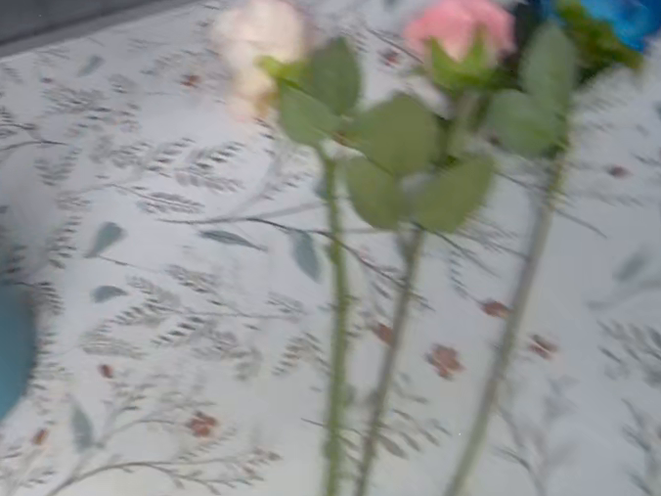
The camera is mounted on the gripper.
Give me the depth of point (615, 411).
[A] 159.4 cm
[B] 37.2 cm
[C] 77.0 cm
[B]
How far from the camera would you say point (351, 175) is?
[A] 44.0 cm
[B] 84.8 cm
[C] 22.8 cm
[A]
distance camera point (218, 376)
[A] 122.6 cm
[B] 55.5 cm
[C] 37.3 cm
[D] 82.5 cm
[C]
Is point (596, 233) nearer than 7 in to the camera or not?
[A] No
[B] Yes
[A]
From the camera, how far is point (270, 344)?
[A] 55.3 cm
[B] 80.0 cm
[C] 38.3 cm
[C]
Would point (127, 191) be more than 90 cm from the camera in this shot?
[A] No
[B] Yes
[A]
